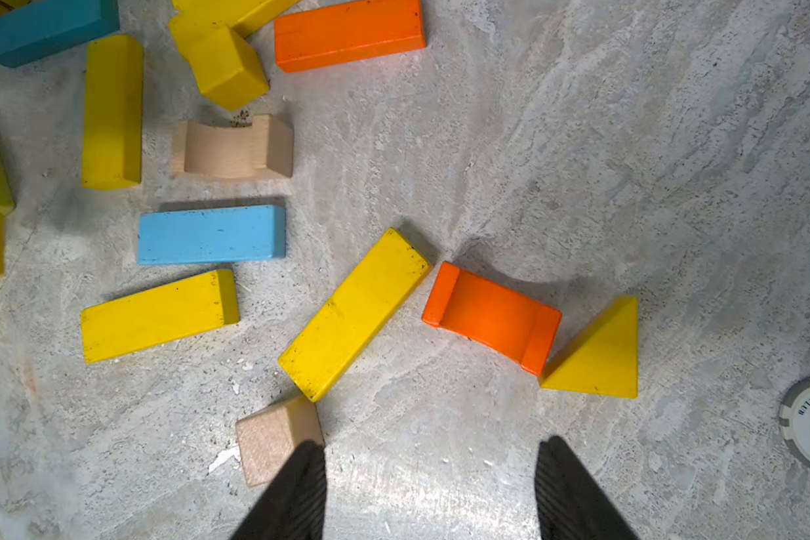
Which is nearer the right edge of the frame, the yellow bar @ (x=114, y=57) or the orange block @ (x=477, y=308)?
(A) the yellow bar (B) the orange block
B
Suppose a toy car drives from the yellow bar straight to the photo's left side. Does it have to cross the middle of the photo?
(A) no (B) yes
A
